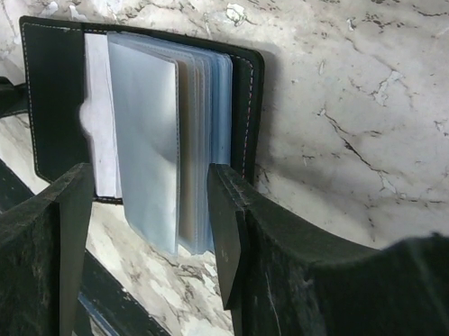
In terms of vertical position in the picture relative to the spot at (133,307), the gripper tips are further up.
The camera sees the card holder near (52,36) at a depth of 20.9 cm.
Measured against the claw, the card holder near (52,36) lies left.
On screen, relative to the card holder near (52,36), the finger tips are lower.
